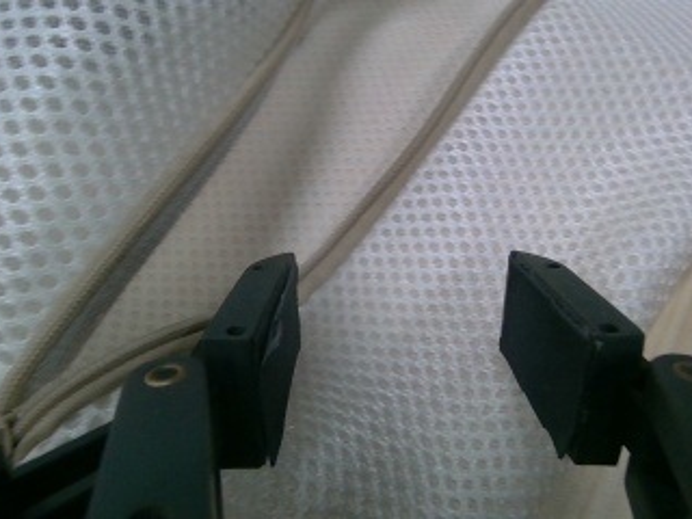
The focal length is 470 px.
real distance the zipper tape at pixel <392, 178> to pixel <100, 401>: 7.6cm
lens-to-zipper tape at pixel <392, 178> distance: 10.9cm
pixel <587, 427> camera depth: 6.9cm
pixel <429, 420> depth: 8.7cm
